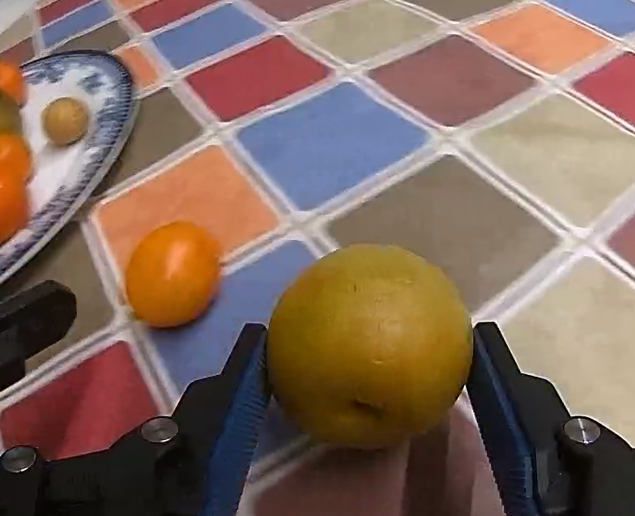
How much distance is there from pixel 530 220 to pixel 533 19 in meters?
0.171

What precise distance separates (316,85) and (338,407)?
0.619 feet

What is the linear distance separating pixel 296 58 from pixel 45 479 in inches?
9.87

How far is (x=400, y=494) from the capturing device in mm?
129

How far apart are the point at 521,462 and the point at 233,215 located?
0.507 feet

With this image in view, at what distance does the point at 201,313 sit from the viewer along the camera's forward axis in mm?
176

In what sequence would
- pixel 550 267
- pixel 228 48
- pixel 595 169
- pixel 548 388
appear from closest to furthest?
pixel 548 388, pixel 550 267, pixel 595 169, pixel 228 48

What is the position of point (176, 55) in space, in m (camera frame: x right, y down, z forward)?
(-0.093, -0.127, 0.294)

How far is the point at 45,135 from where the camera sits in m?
0.242

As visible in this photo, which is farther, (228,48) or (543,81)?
(228,48)

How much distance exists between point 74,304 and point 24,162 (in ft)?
0.483

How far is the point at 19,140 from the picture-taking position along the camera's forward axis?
226mm

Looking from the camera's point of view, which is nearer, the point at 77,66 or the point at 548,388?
the point at 548,388

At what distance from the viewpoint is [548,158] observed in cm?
19.5

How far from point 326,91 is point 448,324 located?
6.79 inches

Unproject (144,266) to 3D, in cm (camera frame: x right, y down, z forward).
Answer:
(-5.8, 0.4, 16.2)

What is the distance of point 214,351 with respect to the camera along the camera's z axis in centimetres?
16.7

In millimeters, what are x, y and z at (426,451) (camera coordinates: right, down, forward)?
(30, 57, 136)

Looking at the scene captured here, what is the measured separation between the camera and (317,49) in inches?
10.70

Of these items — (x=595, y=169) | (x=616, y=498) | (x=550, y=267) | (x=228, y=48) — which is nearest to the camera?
(x=616, y=498)

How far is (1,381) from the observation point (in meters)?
0.100

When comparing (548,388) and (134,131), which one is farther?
(134,131)

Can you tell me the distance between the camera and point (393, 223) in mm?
187
